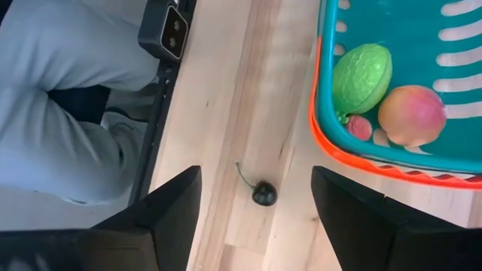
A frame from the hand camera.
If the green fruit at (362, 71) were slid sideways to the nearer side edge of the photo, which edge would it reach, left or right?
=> Right.
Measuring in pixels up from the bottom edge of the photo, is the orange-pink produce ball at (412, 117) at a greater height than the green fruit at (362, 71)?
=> No.
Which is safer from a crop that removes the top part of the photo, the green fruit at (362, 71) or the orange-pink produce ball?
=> The orange-pink produce ball.
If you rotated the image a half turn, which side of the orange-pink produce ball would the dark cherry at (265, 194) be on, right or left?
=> Right.
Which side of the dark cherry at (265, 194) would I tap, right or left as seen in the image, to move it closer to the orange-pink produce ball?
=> Left.
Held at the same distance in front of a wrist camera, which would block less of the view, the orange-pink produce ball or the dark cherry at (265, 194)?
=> The dark cherry.
